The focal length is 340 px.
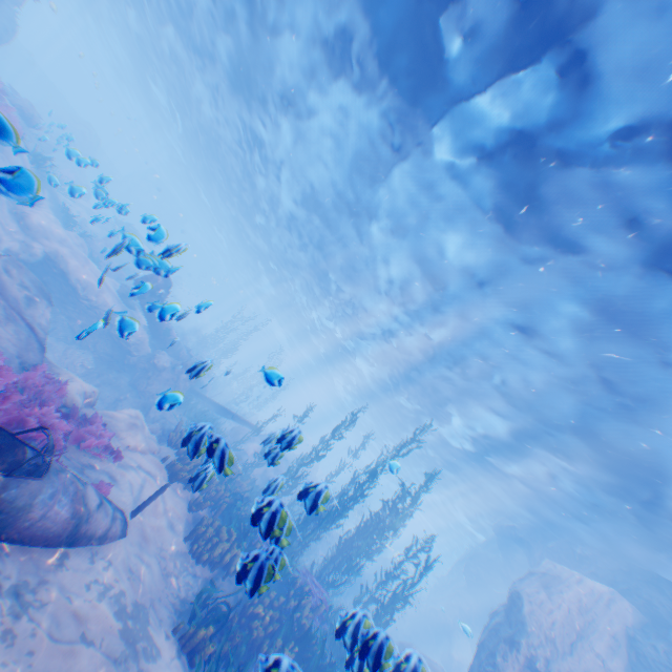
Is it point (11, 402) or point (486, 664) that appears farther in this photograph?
point (486, 664)

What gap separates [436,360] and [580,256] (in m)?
10.7

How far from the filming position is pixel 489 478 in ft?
74.8

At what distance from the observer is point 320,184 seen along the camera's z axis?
1802 cm

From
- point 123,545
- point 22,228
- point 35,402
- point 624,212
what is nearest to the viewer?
point 35,402

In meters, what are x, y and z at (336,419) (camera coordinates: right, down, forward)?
(0.11, 16.99, 68.38)

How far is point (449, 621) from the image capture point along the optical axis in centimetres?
2573

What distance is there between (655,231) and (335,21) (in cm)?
1130

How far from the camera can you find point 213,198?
41.0 metres

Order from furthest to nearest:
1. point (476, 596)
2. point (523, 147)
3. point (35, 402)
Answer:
point (476, 596)
point (523, 147)
point (35, 402)

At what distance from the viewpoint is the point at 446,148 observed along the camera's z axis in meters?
10.5

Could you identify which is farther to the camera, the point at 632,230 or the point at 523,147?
the point at 523,147

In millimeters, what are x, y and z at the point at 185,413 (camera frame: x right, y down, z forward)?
(-7848, 4020, 17500)

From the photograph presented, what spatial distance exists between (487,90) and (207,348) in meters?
31.3

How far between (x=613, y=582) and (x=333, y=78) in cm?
2437

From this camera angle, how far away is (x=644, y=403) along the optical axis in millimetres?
10109

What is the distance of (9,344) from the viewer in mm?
7273

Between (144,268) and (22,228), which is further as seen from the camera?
(22,228)

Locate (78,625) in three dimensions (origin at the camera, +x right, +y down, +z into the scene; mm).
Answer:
(-3767, 4227, 4910)

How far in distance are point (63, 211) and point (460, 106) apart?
21.3m

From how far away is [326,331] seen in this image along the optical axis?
1371 inches

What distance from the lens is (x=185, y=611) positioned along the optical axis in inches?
297

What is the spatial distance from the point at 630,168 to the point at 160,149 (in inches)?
2363
